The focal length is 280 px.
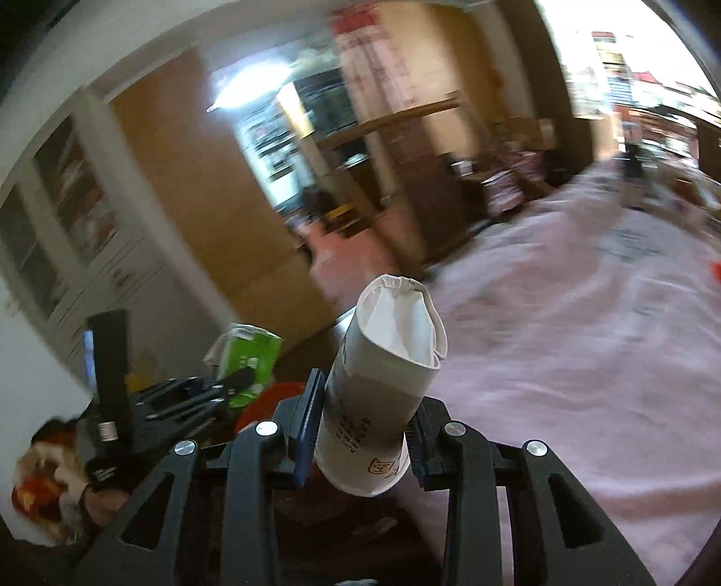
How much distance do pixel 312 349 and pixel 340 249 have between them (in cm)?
145.0

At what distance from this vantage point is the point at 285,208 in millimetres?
3664

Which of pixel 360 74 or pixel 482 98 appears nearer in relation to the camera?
pixel 360 74

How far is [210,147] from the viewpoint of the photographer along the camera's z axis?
106.6 cm

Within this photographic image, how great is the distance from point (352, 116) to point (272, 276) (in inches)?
114.02

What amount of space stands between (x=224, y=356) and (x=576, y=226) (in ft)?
1.45

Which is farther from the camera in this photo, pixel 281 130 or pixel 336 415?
pixel 281 130

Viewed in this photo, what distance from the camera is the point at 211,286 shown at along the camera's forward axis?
1.31 metres

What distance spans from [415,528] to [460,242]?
2.844ft

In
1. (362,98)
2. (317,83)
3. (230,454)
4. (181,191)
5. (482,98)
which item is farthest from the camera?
(317,83)

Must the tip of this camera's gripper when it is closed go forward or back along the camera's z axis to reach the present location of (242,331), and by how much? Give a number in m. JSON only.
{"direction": "forward", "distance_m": 0.100}

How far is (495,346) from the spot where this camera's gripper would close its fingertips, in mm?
143

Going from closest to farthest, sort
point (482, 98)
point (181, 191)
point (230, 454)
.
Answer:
1. point (230, 454)
2. point (181, 191)
3. point (482, 98)

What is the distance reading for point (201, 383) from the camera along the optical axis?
0.22 meters

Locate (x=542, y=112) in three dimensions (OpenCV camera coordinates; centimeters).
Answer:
(147.2, -158.0, 148.1)

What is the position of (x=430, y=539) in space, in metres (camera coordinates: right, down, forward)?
(0.043, 0.148, 0.126)

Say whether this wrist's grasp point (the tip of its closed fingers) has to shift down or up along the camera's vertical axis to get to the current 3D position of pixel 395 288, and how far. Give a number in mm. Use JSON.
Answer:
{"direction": "up", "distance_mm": 43}

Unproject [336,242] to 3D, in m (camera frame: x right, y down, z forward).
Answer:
(-0.284, -0.710, 3.006)

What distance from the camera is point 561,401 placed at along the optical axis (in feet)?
0.52

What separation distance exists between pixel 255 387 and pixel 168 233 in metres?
1.19

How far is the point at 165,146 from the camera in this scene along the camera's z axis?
36.93 inches

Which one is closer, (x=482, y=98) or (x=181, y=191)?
(x=181, y=191)

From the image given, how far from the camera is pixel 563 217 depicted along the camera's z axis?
0.29 m

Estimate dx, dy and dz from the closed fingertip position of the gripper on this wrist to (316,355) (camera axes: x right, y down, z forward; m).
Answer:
(-0.260, 0.242, 1.421)

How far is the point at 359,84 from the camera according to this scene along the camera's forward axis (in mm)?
1257

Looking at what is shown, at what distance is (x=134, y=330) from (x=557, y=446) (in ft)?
4.38

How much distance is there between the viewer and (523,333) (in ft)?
0.71
